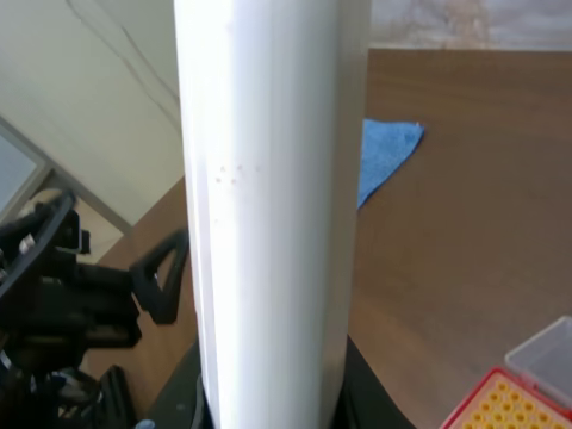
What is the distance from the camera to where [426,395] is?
13.69 inches

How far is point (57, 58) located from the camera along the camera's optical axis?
137.1 cm

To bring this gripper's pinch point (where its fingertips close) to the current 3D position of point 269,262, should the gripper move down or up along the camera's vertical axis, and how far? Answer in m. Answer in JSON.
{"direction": "up", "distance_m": 0.028}

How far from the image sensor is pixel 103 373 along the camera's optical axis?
1.872 feet

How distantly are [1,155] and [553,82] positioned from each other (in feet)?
4.909

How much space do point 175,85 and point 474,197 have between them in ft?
4.810

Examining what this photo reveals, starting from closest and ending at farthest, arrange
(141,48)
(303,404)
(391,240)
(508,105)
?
1. (303,404)
2. (391,240)
3. (508,105)
4. (141,48)

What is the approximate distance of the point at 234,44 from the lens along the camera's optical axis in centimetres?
5.1

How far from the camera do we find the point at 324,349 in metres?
0.065

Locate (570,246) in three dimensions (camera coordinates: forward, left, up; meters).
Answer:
(0.366, -0.260, -0.029)

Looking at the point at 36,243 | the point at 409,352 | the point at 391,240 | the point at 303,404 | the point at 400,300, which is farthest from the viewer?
the point at 391,240

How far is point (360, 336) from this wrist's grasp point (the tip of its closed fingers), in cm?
34.3

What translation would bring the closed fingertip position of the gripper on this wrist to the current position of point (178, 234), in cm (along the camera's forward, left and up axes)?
(22.2, 8.6, 1.9)

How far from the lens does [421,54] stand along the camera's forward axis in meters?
0.691

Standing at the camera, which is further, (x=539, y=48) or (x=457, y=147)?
(x=539, y=48)

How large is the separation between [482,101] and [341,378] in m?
0.563

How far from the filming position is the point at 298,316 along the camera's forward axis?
6.0 cm

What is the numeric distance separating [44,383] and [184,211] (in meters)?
0.534

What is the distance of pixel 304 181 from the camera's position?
0.055 meters

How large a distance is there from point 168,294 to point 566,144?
440 mm

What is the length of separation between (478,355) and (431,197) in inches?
7.87

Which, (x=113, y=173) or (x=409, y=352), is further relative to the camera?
(x=113, y=173)

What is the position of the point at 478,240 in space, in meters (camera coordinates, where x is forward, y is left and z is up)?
(0.417, -0.202, -0.027)

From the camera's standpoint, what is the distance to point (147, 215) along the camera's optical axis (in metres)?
0.877

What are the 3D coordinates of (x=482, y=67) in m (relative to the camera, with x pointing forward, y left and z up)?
(0.587, -0.289, 0.218)

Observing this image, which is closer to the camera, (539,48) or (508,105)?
(508,105)

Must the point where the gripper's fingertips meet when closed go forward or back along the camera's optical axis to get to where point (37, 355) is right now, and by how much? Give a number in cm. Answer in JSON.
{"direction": "forward", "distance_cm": 16.5}
